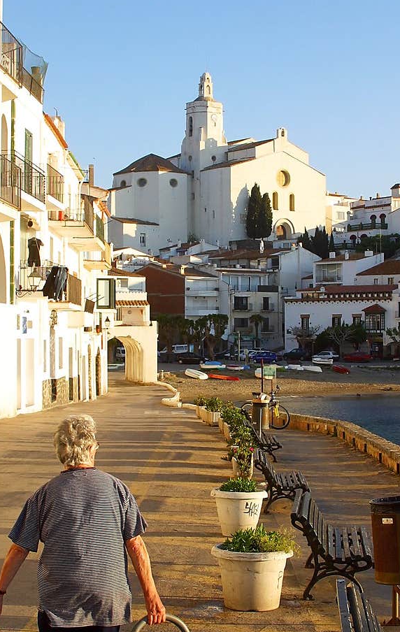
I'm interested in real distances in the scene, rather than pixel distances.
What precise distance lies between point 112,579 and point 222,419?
17.9 metres

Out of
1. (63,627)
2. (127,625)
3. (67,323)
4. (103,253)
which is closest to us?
(63,627)

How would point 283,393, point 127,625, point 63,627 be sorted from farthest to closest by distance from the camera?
point 283,393 → point 127,625 → point 63,627

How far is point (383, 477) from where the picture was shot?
16648mm

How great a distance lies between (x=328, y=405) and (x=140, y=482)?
1982 inches

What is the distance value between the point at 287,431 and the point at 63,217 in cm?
1107

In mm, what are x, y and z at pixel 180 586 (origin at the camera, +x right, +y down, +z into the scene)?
(-173, 2339, 8143)

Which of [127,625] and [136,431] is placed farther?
[136,431]

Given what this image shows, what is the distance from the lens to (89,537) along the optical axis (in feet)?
14.6

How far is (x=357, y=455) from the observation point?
20.8 meters

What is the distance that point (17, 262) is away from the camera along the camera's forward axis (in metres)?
26.4

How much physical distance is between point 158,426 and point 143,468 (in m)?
9.96

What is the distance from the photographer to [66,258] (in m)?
37.7

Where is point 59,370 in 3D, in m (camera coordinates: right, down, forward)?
(-5.19, 2.01, 35.17)

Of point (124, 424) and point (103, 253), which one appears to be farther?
point (103, 253)

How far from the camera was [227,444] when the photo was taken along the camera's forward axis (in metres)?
20.3

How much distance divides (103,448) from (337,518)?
7.95 meters

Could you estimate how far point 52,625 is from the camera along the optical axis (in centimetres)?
441

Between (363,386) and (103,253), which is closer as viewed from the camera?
(103,253)

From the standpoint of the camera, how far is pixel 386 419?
53.3 m

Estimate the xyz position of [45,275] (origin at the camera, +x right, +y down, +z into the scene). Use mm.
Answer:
(-4821, -1267, 29658)

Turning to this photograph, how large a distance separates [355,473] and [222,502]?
825 cm

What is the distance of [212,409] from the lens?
90.8ft
